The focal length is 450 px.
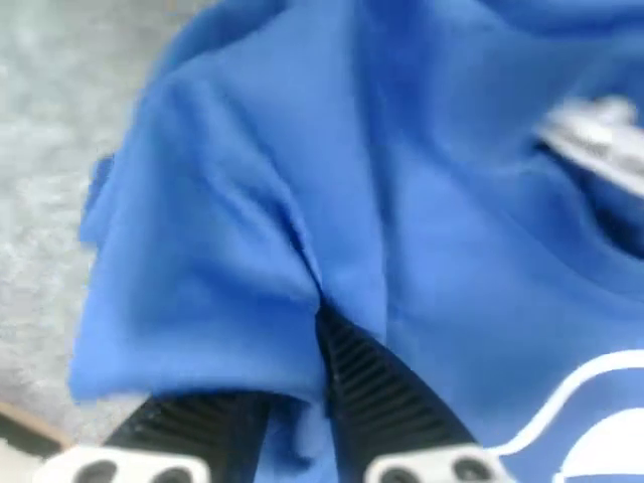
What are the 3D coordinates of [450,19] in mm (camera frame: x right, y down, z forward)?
(23, -43, 88)

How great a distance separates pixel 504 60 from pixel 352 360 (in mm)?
71

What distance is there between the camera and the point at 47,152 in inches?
4.61

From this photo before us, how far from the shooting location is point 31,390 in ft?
0.561

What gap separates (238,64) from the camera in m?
0.093

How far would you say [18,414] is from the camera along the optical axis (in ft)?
0.590

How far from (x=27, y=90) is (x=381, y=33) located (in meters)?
0.085

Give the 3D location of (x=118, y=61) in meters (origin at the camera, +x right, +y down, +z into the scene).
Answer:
(-0.049, -0.041, 0.104)

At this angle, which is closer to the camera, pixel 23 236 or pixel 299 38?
pixel 299 38

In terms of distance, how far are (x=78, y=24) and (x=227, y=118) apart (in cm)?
4.0

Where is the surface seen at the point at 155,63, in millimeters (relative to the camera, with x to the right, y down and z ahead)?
(-40, -40, 103)

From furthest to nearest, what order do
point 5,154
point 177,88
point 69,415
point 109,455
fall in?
point 69,415 → point 5,154 → point 177,88 → point 109,455

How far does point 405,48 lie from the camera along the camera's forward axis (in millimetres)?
92

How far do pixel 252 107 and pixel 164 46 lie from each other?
0.082 feet

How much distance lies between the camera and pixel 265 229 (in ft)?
0.353

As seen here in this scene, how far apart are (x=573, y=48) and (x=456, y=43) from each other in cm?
2.3

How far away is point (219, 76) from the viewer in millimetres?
94

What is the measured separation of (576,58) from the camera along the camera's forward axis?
0.090 metres

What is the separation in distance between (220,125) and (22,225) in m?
0.075

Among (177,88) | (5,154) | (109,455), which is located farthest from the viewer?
(5,154)

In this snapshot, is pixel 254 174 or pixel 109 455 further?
pixel 254 174

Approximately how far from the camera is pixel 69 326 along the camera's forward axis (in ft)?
0.495

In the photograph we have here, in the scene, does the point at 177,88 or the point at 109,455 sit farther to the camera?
the point at 177,88
